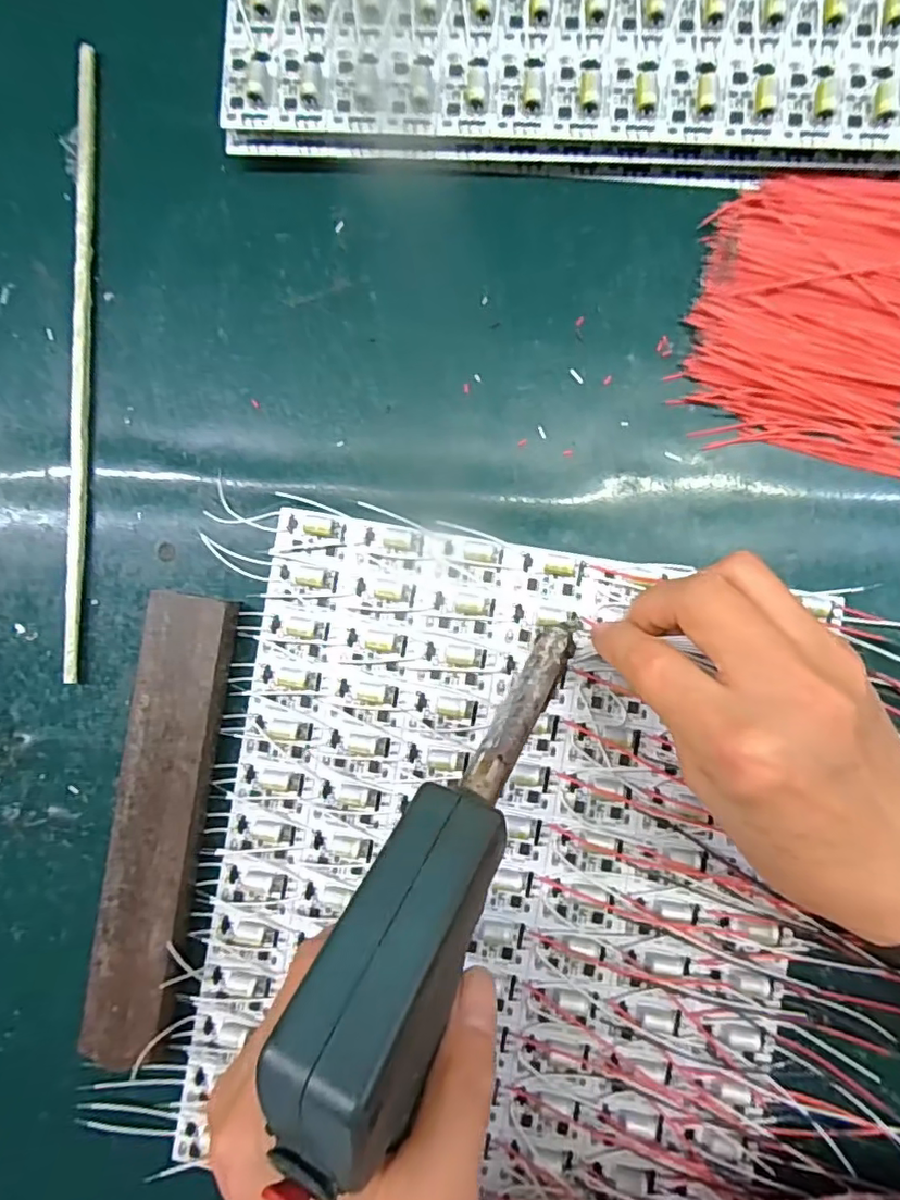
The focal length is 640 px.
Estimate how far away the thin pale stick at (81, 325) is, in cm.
28.3
